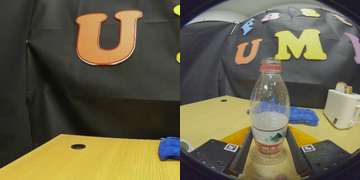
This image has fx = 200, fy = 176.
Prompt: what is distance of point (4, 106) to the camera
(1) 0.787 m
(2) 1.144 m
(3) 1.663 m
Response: (1)

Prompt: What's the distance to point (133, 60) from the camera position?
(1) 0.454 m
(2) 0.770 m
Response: (2)

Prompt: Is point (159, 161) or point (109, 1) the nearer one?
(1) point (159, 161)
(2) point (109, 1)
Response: (1)

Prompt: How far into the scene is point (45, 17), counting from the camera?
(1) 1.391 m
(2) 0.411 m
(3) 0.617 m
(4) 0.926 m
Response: (4)

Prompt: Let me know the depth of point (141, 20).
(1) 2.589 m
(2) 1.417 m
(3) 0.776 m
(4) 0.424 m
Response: (3)

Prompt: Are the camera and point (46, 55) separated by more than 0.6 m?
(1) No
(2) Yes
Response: (2)

